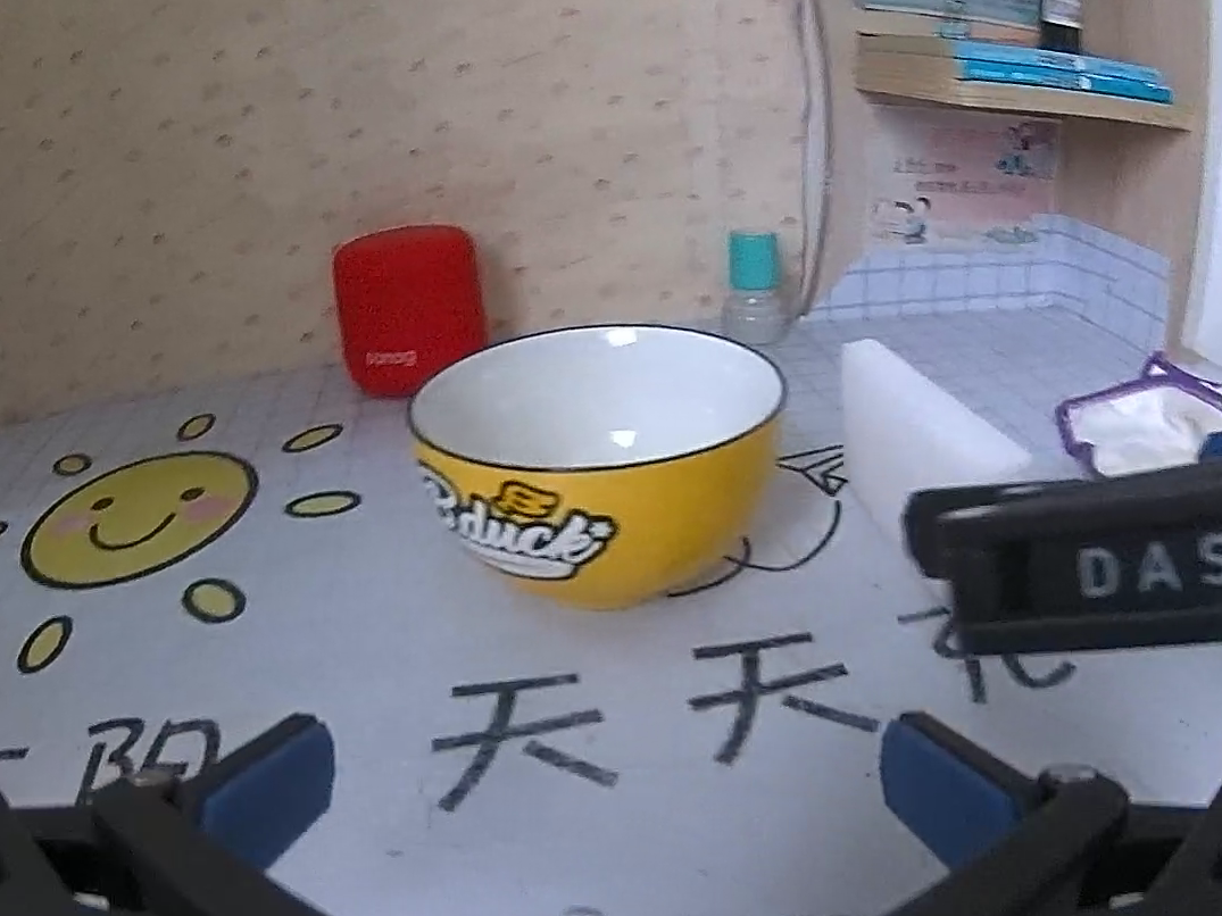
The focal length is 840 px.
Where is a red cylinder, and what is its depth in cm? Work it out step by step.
Location: (410, 322)
Endpoints: (338, 322), (483, 301)
Apparent size = sqrt((483 - 338)^2 + (322 - 301)^2) = 147 px
True size: about 7.5 cm
Distance = focal length * true size / apparent size = 840 * 7.5 / 147 = 42.9 cm
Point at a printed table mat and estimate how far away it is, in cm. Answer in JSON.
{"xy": [567, 742], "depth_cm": 21.5}
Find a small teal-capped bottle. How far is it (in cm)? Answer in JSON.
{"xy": [751, 288], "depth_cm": 44.2}
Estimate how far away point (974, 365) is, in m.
0.41
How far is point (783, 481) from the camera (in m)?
0.33
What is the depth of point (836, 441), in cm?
34.9
